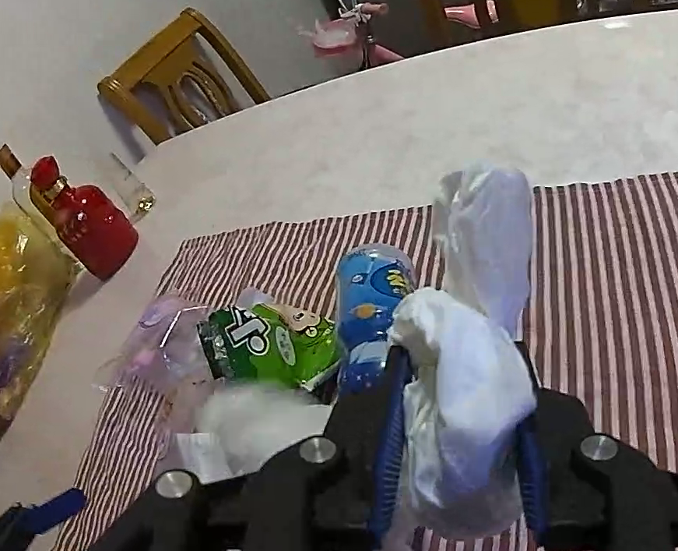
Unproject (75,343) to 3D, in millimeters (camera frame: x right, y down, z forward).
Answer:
(-378, 99, 597)

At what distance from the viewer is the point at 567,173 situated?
34.2cm

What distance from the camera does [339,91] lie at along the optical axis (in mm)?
662

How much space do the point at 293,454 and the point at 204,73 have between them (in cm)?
130.3

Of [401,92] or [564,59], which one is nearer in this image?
[564,59]

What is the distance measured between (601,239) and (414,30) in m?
1.644

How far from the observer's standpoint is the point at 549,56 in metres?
0.468

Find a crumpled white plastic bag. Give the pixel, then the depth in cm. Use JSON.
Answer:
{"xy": [468, 393], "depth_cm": 8.8}

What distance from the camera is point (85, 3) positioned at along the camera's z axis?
0.916 meters

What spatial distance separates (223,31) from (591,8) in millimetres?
1103

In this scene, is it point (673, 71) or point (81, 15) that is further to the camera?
point (81, 15)

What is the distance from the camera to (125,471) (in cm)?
38.5

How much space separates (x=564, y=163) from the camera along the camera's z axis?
0.350 m

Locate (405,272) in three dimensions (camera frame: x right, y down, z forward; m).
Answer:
(0.043, -0.002, 0.305)

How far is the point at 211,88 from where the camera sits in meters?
1.205

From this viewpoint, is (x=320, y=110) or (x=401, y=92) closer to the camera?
(x=401, y=92)

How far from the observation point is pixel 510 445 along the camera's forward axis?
0.282 ft

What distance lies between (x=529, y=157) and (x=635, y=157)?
9.3cm
